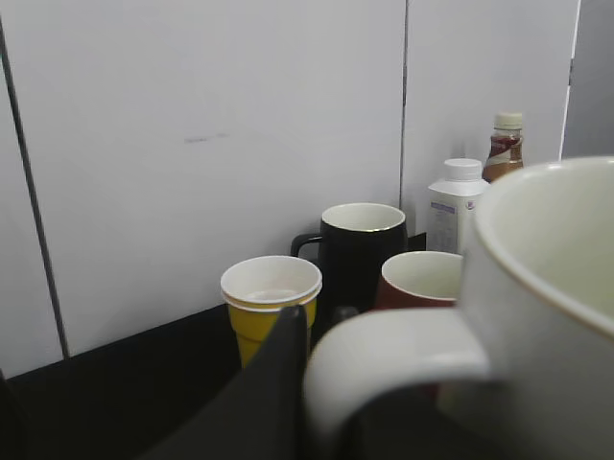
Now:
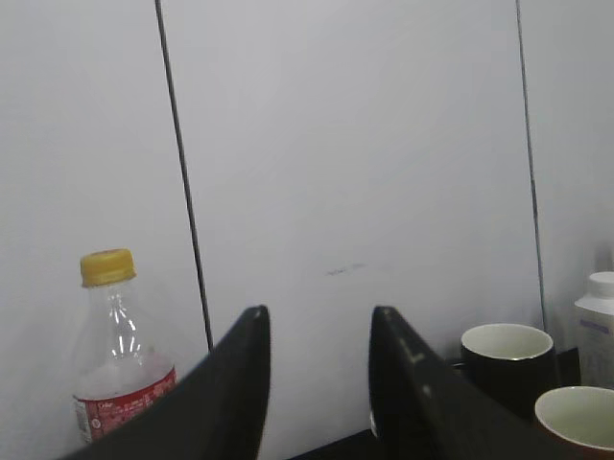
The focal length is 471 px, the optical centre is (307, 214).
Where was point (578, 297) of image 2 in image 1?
[432, 182]
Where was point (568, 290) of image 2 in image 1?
[424, 179]
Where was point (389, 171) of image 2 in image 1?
[259, 27]
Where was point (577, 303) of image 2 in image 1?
[430, 187]
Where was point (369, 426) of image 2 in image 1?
[224, 301]
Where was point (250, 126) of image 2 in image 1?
out of view
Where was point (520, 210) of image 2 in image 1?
[390, 94]
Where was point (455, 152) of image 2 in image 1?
[331, 19]
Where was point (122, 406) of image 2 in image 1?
out of view
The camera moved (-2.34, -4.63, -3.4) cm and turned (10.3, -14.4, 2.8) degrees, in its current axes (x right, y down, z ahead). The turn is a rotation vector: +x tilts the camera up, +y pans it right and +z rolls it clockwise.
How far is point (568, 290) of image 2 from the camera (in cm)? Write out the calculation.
Match in image 1: (424, 179)
Lens distortion: small
Without the rotation = (424, 179) rotated by (-10.3, 14.4, -2.8) degrees = (562, 256)
Disparity in y = 256 - 290 = -34 px
Pixels from centre = 256 - 214 = 42 px
Depth = (focal length × move down - pixels from centre × move ahead) / disparity = (471 × (-4.63) - 42 × (-3.4)) / (-34) = (-2180.73 - (-142.8)) / (-34) = -2037.93 / (-34) = 59.9 cm
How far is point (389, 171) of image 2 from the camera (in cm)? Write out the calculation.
Match in image 1: (259, 27)
Lens distortion: small
Without the rotation = (259, 27) rotated by (-10.3, 14.4, -2.8) degrees = (371, 119)
Disparity in y = 119 - 171 = -52 px
Pixels from centre = 119 - 214 = -95 px
Depth = (focal length × move down - pixels from centre × move ahead) / disparity = (471 × (-4.63) - (-95) × (-3.4)) / (-52) = (-2180.73 - 323) / (-52) = -2503.73 / (-52) = 48.1 cm
